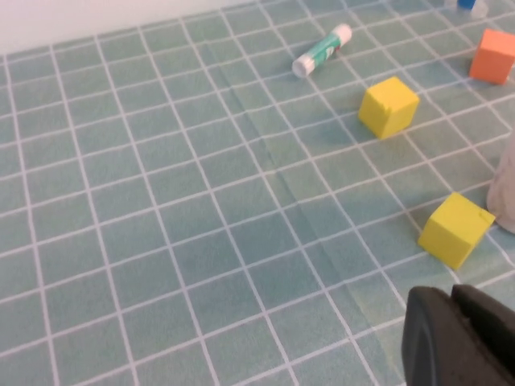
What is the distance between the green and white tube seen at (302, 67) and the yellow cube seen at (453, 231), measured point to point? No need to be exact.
9 inches
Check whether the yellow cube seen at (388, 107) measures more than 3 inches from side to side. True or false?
false
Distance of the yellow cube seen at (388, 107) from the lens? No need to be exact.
17 inches
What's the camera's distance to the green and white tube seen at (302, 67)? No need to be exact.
20 inches
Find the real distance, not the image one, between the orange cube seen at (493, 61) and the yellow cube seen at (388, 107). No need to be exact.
6 inches
